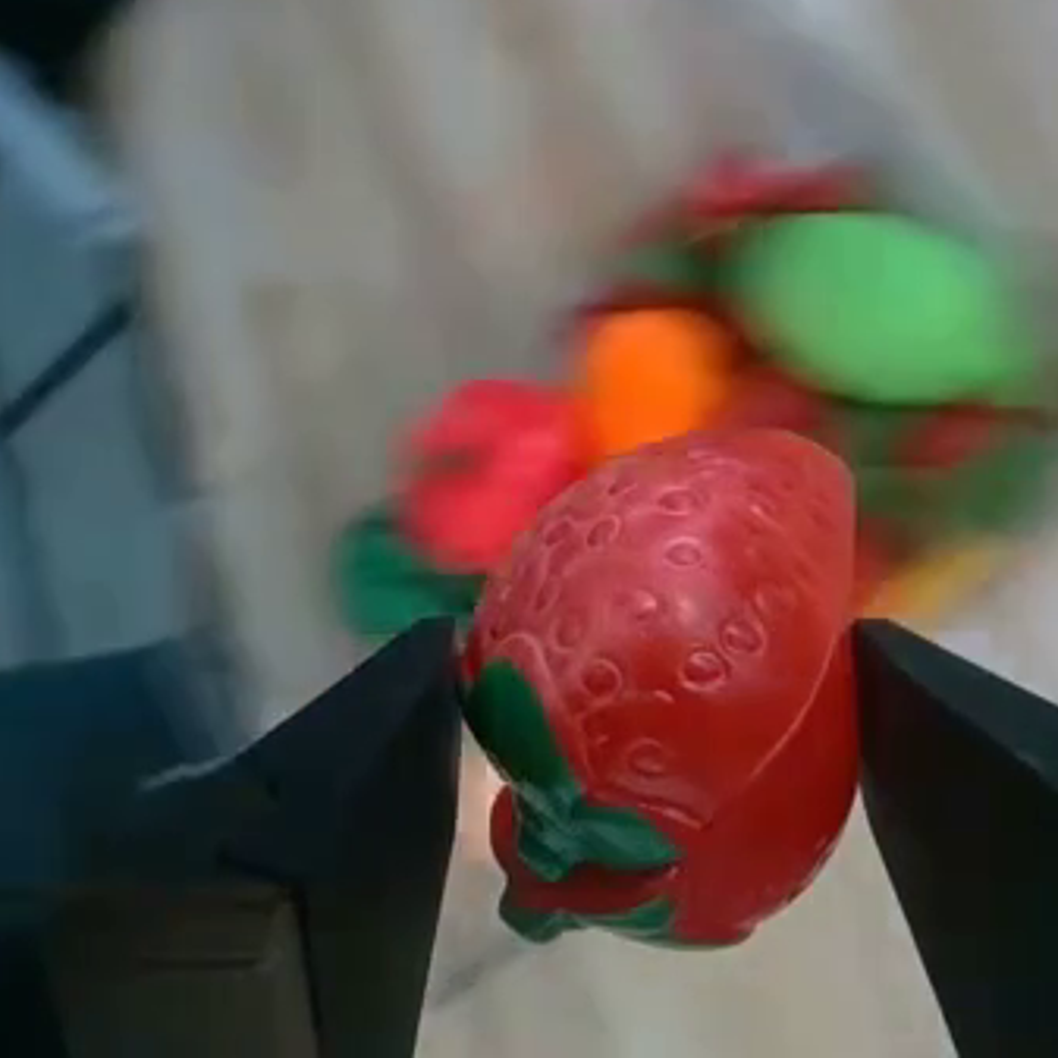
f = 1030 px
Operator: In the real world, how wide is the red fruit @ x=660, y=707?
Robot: 3.6 centimetres
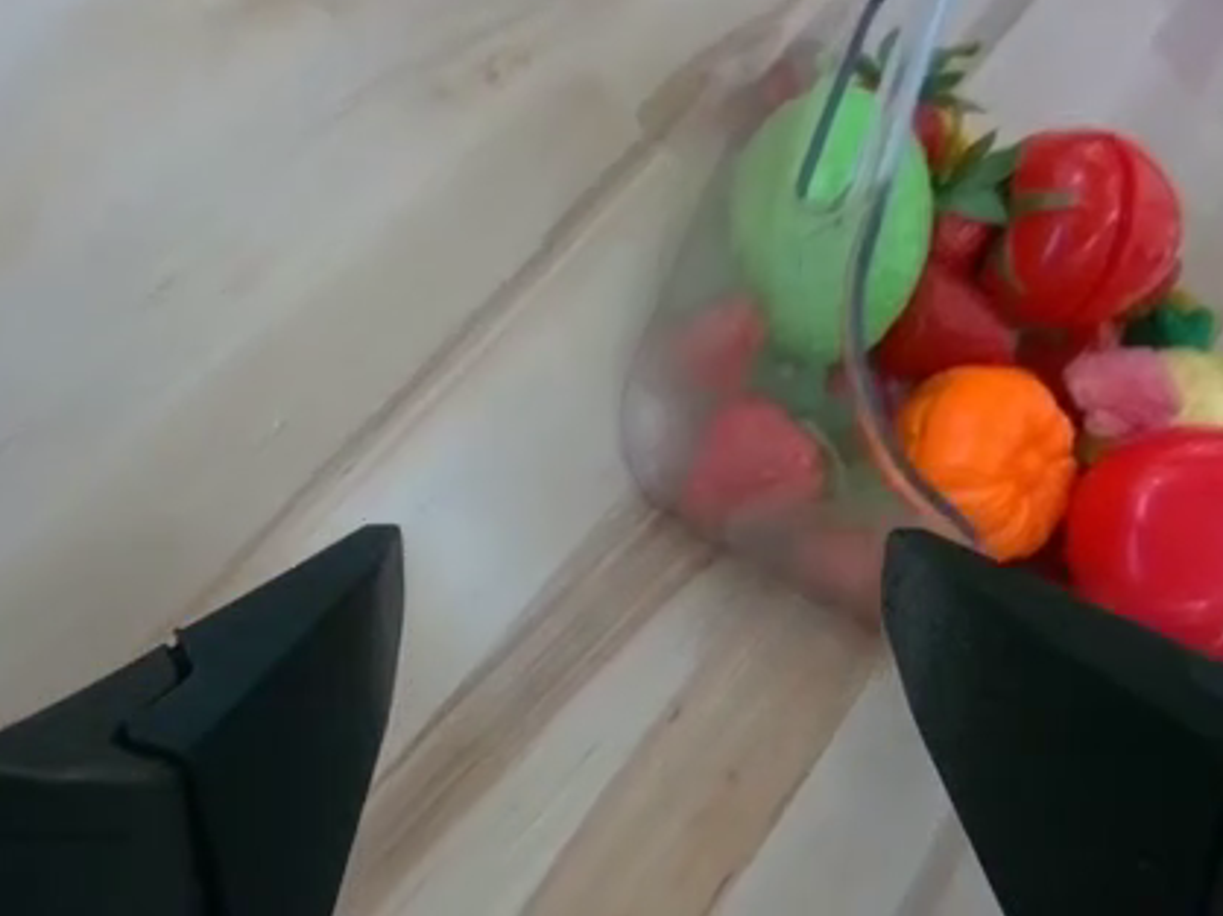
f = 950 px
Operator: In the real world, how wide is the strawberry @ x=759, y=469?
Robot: 3.1 centimetres
